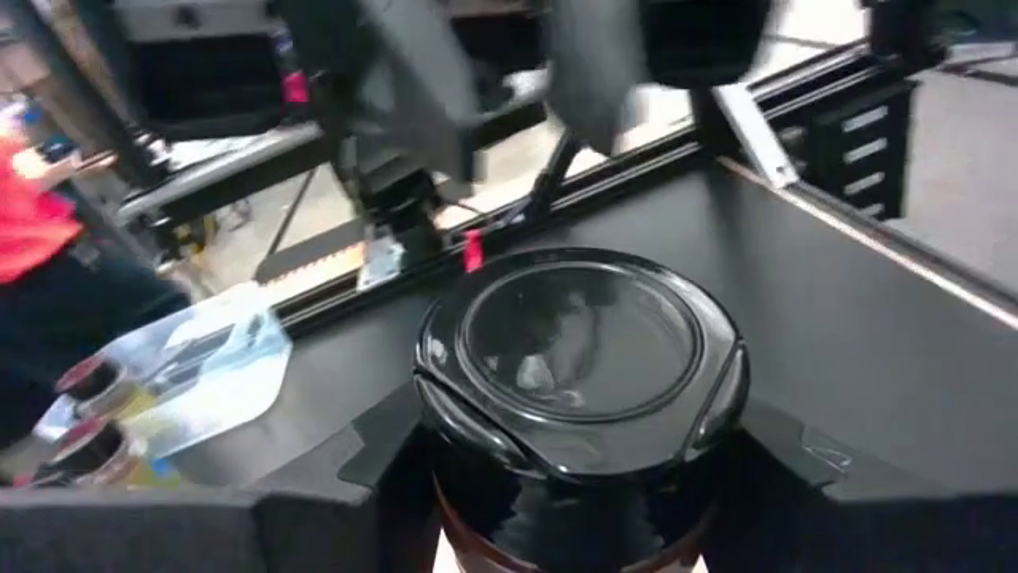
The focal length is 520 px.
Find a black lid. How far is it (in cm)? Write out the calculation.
Position in the image: (578, 349)
Edges: (419, 362), (735, 362)
Size in the image = 735 − 419 = 316 px
True size ≈ 4.2 cm
Depth = focal length × true size ÷ size in the image = 520 × 4.2 ÷ 316 = 6.9 cm
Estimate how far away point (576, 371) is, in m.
0.068
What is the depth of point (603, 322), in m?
0.074
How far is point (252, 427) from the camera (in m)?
0.489
